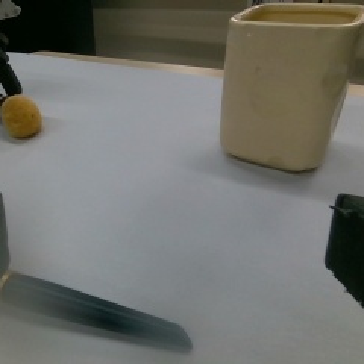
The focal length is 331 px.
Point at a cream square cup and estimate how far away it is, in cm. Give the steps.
Position in the image: (288, 84)
Edge pixels: (225, 63), (344, 93)
Apparent span = sqrt((344 - 225)**2 + (93 - 63)**2) = 123 px
Actual span ~ 8.1 cm
Depth = focal length * actual span / apparent span = 331 * 8.1 / 123 = 21.8 cm
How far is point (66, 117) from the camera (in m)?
0.379
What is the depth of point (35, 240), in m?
0.220
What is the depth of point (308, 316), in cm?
16.2
